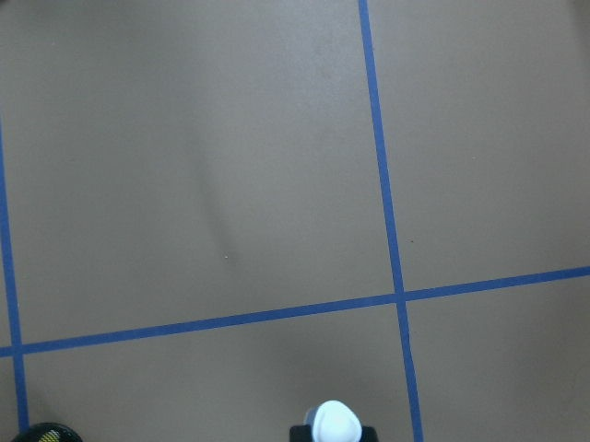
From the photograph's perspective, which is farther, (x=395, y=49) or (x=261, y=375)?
(x=395, y=49)

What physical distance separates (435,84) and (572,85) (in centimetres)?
15.8

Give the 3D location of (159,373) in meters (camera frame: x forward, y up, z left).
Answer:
(0.429, -0.156, 0.137)

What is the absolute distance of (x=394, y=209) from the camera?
1.493 ft

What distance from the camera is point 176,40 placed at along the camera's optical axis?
0.454 metres

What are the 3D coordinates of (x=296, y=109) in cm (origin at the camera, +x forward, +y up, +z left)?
(45.7, 11.9, -0.1)

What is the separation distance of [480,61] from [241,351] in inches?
16.06

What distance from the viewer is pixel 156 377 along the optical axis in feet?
1.406

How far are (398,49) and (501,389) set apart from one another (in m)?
0.382

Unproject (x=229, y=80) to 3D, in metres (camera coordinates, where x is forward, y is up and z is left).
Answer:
(0.455, 0.149, 0.071)

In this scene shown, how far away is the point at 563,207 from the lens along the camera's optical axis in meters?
0.466

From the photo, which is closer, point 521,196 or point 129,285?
point 129,285

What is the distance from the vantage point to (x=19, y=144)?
17.22 inches

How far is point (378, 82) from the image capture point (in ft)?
1.522

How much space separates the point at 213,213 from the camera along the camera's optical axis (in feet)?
1.456

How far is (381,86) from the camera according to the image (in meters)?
0.464

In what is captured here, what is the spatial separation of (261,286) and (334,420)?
0.275 meters

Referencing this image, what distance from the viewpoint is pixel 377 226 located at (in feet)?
1.485

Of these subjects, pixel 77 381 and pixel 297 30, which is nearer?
pixel 77 381

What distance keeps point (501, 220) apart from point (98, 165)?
431 mm

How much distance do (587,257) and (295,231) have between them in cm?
32.1
